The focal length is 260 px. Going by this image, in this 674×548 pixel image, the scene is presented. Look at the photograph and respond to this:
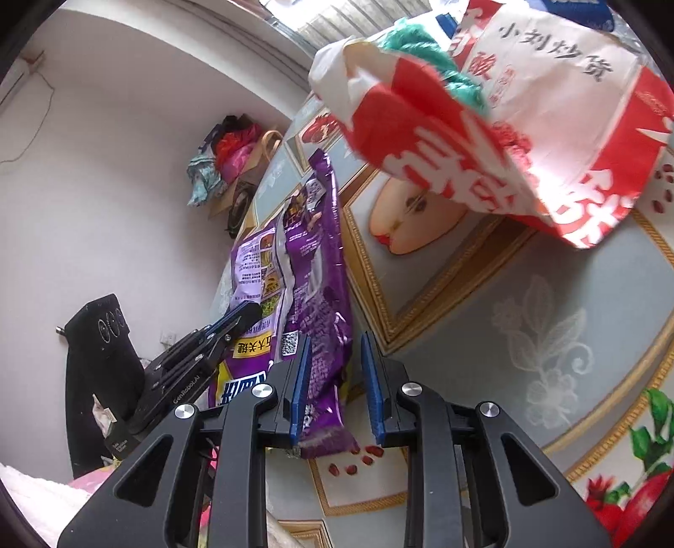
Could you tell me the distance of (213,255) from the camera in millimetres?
1440

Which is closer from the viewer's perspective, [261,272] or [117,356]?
[117,356]

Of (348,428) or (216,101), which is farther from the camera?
(216,101)

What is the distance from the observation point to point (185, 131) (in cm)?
109.3

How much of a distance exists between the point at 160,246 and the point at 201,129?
682 millimetres

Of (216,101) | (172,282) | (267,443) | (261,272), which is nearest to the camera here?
(267,443)

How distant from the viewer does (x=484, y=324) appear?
0.313 feet

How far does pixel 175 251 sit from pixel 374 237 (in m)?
1.45

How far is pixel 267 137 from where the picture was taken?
0.97 meters

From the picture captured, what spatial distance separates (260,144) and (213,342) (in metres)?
1.08

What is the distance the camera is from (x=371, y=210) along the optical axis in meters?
0.17

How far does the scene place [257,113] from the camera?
1.02 metres

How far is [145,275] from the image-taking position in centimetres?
114.1

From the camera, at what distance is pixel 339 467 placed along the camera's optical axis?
0.375 ft

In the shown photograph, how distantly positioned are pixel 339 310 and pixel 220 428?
8.6 centimetres

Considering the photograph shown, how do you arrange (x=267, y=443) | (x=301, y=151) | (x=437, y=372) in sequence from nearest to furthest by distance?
1. (x=267, y=443)
2. (x=437, y=372)
3. (x=301, y=151)

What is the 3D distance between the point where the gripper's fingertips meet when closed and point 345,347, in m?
0.005

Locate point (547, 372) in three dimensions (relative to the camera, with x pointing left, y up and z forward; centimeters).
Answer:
(-8.1, -3.5, 6.8)

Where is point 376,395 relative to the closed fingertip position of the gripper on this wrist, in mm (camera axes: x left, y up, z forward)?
(-13, -3, -48)

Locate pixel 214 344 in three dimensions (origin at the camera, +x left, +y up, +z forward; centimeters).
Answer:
(9.3, -5.1, 18.1)

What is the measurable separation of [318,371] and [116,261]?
1450 millimetres

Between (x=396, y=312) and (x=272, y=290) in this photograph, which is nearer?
(x=396, y=312)

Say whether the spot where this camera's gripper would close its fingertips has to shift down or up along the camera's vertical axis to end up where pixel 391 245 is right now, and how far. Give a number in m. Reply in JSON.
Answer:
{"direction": "up", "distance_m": 0.056}

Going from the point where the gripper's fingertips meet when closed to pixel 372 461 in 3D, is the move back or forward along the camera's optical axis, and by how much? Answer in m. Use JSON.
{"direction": "back", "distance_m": 0.025}

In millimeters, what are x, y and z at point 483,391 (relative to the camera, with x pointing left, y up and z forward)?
(-60, -46, 85)

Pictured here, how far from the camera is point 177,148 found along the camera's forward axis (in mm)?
1206

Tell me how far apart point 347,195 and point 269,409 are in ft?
0.54
